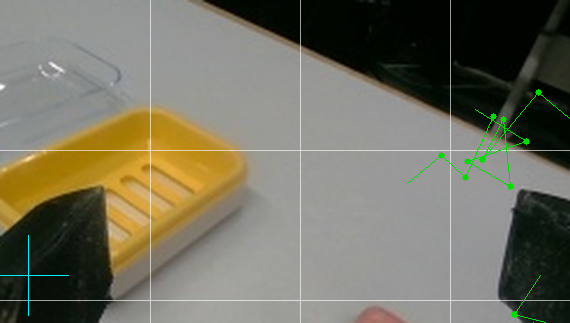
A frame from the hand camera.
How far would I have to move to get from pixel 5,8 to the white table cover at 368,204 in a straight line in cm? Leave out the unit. 41.9
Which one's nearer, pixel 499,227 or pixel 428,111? pixel 499,227
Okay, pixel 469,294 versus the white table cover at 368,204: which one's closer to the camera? pixel 469,294
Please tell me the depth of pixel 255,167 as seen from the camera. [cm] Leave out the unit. 35.4
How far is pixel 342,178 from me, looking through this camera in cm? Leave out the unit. 36.2
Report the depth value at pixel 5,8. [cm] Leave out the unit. 50.2
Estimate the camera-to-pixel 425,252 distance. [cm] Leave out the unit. 31.5
